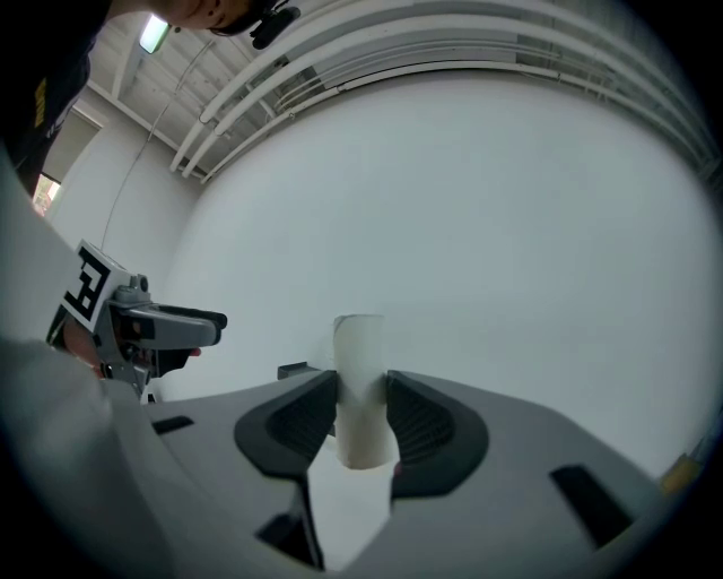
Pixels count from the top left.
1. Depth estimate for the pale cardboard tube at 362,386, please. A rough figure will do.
10 centimeters.
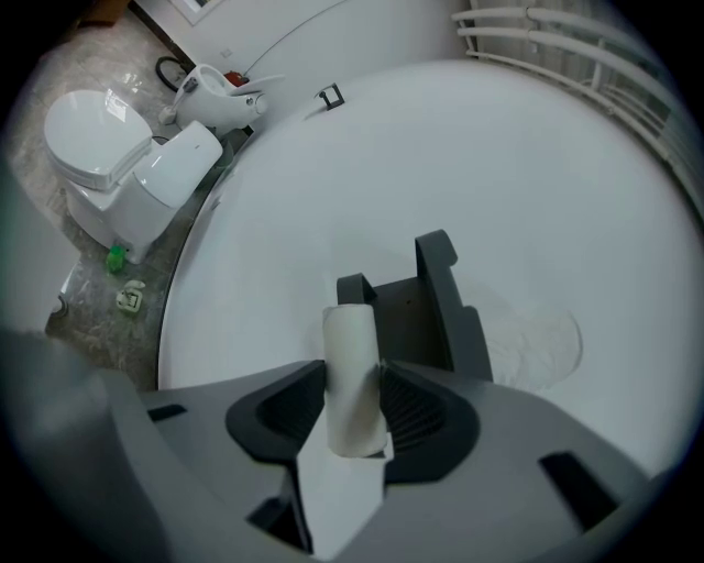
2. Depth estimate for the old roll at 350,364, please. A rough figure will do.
11 centimeters.
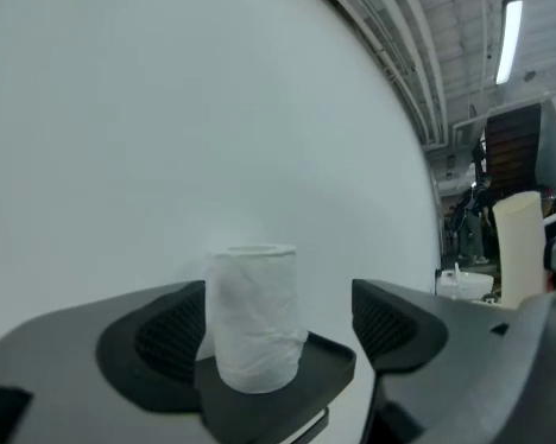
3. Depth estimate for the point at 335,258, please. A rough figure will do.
25 centimeters.
